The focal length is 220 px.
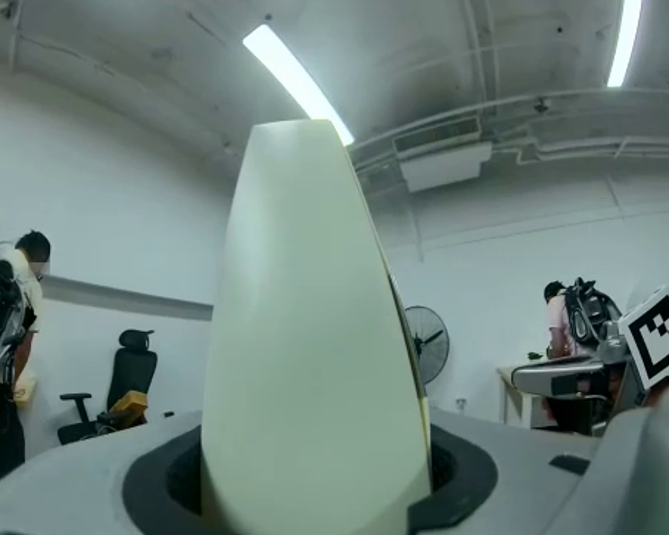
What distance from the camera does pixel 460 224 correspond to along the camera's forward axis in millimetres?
2446

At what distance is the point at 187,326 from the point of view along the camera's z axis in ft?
5.709

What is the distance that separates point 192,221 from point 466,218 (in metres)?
2.921

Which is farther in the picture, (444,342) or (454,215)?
(454,215)

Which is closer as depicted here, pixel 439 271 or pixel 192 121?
pixel 192 121

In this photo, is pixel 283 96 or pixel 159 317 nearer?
pixel 159 317

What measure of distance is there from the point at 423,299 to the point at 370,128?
1.993m

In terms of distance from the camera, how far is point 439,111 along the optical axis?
2.144m

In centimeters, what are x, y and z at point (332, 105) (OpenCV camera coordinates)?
(1.5, -124.0, 153.5)

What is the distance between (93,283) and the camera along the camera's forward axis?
1.022 metres

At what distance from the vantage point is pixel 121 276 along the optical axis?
1218 mm

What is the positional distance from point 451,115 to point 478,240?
1.303 metres

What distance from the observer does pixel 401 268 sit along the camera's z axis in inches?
103.05

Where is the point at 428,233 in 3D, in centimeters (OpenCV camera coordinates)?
(110.3, -40.7, 258.8)

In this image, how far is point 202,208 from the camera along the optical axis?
1.992 m

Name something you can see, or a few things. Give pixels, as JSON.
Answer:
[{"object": "slab", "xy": [311, 400]}]

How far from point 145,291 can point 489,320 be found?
10.442 ft

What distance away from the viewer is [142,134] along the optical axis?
144.8 centimetres
